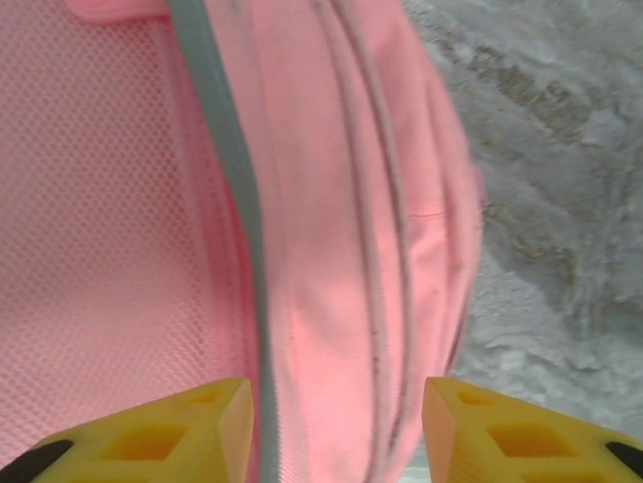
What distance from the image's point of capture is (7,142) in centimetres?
10.0

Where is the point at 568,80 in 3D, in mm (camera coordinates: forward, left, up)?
(329, -196, 128)

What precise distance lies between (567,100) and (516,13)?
0.259 feet

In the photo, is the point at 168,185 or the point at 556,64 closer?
the point at 168,185

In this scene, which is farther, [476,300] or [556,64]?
[556,64]

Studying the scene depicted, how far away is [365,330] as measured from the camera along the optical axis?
0.482 ft

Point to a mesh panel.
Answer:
(79, 252)

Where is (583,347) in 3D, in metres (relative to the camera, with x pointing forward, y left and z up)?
(0.334, -0.212, -0.086)

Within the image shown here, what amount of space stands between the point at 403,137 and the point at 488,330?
7.52 inches

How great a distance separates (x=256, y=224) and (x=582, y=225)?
0.313 metres

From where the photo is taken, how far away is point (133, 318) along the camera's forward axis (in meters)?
0.111

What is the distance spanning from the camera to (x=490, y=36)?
0.302 m

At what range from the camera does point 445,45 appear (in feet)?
0.948

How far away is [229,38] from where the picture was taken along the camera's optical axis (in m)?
0.119

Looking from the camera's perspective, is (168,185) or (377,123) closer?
(168,185)

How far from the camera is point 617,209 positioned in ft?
1.141

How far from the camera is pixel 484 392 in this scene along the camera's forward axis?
80 millimetres
